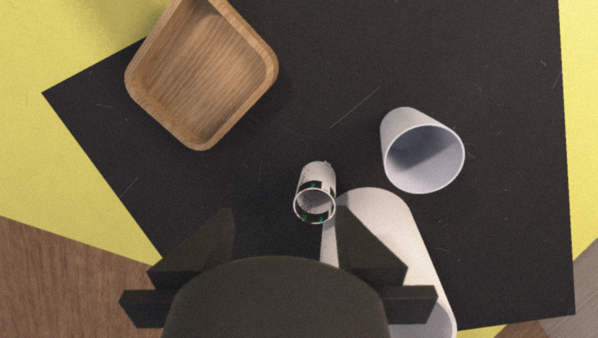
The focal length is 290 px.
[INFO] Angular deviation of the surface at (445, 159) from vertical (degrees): 5
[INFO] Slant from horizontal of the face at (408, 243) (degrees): 89
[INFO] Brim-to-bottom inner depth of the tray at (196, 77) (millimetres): 16
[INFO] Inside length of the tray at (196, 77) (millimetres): 105
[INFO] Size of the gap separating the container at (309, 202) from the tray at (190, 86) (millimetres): 76
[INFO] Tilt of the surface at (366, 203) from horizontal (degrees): 89
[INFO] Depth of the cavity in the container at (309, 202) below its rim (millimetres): 55
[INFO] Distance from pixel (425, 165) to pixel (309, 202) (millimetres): 107
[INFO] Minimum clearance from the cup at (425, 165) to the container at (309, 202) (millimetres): 48
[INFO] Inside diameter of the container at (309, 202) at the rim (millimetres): 33
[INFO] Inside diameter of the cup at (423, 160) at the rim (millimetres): 50
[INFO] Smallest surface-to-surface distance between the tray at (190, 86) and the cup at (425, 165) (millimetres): 99
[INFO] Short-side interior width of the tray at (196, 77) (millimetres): 84
